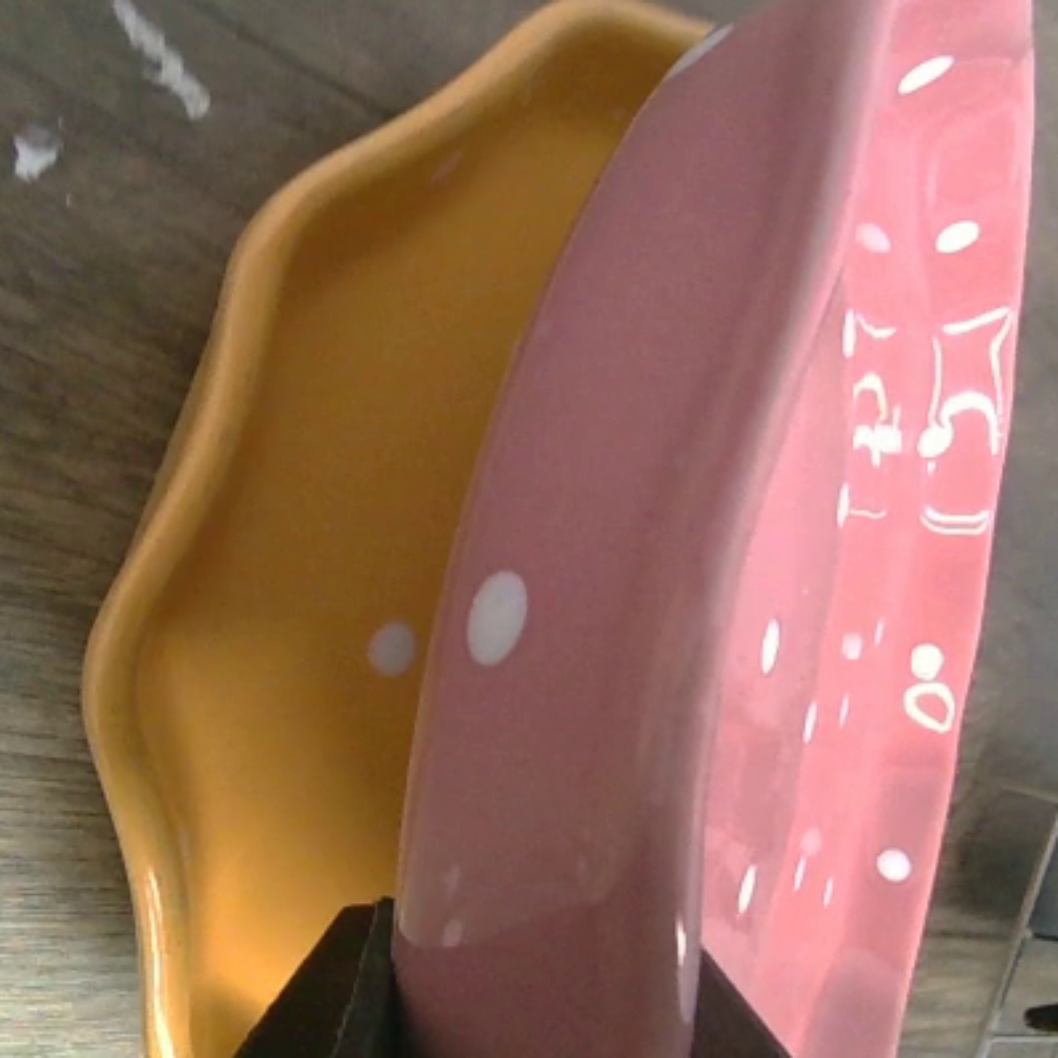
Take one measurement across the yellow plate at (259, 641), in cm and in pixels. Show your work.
Real span ≈ 13.8 cm
Opposite edges: (146, 1027), (501, 44)
Apparent span = √((501 − 146)² + (1027 − 44)²) = 1045 px
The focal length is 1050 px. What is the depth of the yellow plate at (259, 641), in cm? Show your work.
Distance = focal length × real span / apparent span = 1050 × 13.8 / 1045 = 13.9 cm
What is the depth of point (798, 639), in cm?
18.0
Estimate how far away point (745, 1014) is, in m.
0.070
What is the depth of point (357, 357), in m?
0.138
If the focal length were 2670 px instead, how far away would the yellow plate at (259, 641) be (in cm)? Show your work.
Distance = focal length × real span / apparent span = 2670 × 13.8 / 1045 = 35.3 cm
